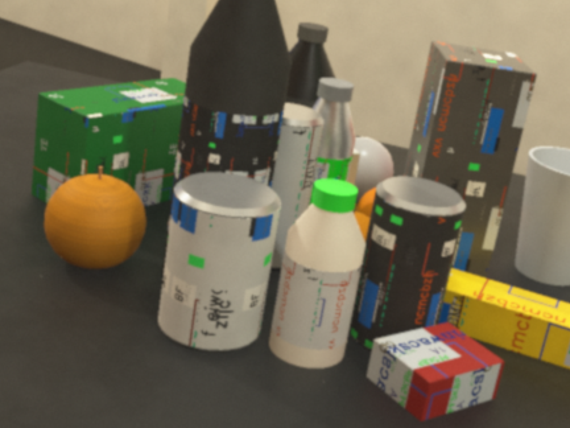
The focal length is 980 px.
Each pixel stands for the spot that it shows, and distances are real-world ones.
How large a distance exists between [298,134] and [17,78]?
56.8 cm

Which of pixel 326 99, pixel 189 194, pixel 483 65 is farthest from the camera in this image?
pixel 326 99

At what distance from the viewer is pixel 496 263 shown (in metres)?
0.92

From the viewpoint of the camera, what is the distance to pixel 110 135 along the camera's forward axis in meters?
0.85

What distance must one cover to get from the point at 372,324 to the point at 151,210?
0.921ft

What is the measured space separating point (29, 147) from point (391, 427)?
53.6 cm

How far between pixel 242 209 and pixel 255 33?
0.438 feet

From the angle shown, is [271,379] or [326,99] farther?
[326,99]

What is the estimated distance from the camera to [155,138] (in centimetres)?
89.1

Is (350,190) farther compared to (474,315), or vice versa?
(474,315)

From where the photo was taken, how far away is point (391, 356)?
0.67m

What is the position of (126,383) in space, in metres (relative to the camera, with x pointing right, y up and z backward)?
(-0.102, -0.109, -0.643)

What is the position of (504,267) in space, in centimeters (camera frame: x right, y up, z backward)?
(20.6, -5.0, -91.2)

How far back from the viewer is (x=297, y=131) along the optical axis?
77.9 cm

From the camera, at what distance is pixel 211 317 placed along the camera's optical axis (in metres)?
0.68

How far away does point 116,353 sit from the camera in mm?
675

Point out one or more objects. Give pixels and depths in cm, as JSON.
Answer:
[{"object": "can", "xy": [218, 260], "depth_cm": 66.2}, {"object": "box", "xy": [471, 138], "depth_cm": 77.4}]

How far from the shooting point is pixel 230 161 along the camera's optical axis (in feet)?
2.38
